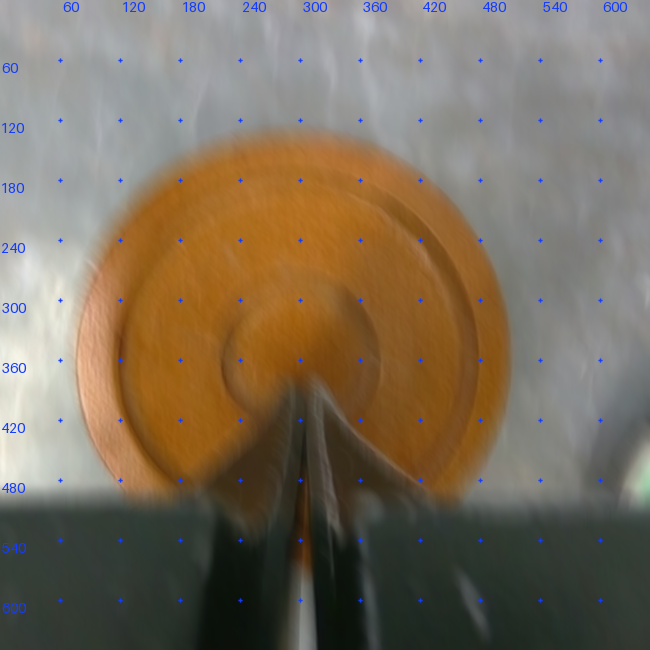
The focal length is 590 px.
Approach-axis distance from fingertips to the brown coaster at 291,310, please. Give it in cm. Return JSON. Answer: {"result_cm": 1.5}
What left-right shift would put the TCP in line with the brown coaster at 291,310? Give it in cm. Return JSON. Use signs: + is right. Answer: {"right_cm": -0.3}
